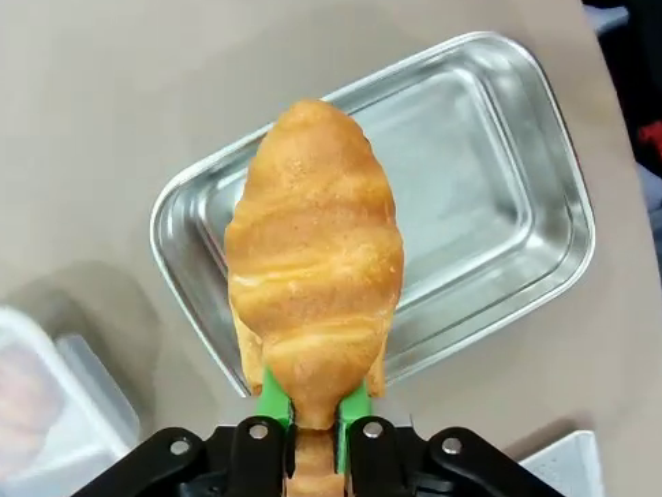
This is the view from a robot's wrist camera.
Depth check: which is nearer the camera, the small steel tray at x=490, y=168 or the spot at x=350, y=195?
the spot at x=350, y=195
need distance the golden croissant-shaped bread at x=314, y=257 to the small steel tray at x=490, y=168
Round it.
0.16 m
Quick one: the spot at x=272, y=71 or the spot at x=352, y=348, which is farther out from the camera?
the spot at x=272, y=71
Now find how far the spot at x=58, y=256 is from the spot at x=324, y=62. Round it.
0.18 m
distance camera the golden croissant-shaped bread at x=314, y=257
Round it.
0.12 m
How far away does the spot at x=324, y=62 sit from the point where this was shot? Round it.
0.24 m
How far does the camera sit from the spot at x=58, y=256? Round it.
0.25 m
